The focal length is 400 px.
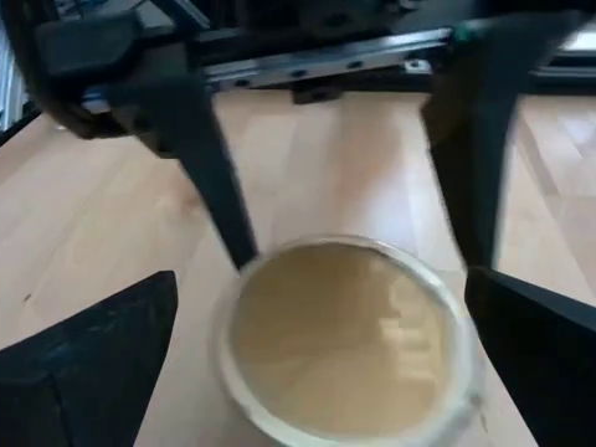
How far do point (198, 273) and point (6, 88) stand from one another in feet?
1.099

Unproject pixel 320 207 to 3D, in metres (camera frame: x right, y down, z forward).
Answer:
(0.016, -0.011, 0.284)

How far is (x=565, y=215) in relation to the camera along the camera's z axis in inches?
10.59

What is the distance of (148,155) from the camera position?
0.347 metres

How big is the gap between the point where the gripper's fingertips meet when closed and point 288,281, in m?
0.011

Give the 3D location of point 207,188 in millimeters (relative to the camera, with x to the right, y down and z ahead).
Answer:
(-27, -11, 120)

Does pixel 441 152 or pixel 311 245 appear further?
pixel 441 152

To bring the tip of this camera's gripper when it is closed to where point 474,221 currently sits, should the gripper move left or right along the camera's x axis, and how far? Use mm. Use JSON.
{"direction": "right", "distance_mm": 50}

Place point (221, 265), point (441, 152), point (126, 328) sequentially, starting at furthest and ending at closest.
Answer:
point (221, 265) → point (441, 152) → point (126, 328)

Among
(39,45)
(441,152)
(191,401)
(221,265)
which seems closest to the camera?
(39,45)

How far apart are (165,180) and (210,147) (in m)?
0.216

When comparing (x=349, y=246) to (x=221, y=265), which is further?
(x=221, y=265)

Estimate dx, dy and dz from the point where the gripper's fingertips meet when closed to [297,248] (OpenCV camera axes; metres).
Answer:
(-0.006, -0.012, 0.007)

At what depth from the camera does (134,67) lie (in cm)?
11.2

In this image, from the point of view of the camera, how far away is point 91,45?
0.106m

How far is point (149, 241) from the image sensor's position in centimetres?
26.6

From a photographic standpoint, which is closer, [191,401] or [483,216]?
[483,216]

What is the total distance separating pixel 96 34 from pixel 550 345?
0.131 metres

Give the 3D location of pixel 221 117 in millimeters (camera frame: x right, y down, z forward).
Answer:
(-76, -105, 395)

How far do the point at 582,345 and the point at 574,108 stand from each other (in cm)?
38.7

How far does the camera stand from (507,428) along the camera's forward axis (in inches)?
6.75

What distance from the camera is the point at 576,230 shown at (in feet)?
0.849

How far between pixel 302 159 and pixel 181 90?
8.87 inches

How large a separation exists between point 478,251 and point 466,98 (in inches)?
1.89

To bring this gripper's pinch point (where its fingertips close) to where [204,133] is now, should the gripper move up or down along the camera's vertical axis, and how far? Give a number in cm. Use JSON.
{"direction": "up", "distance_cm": 4.6}

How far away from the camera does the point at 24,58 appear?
104 mm

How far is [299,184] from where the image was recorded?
30.7 centimetres
